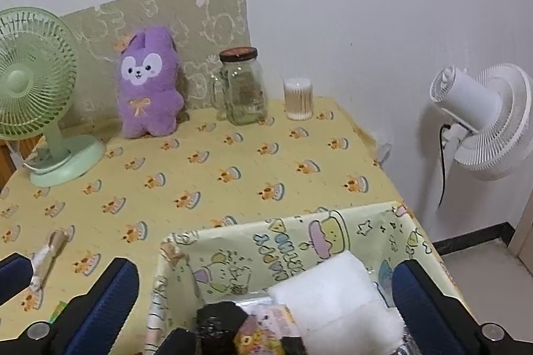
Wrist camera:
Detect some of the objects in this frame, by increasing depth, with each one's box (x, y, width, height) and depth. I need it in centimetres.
purple plush toy: [118, 26, 66, 112]; 59.1 cm
glass jar: [210, 47, 56, 78]; 60.1 cm
cotton swab container: [283, 78, 30, 42]; 60.2 cm

